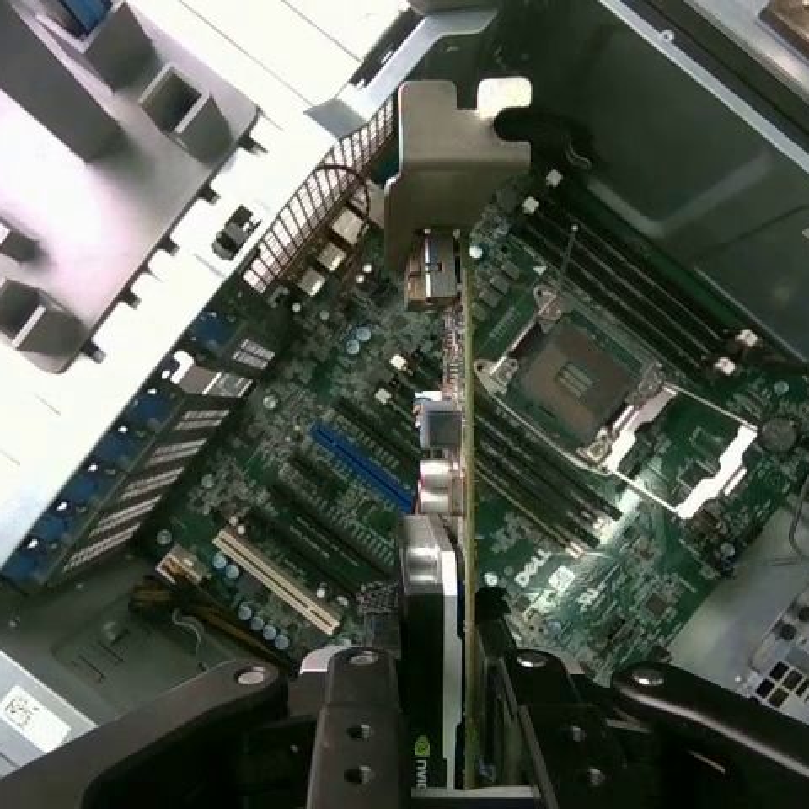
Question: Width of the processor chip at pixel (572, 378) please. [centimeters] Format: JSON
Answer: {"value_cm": 5.7}

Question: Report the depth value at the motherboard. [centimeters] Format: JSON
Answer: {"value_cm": 38.7}

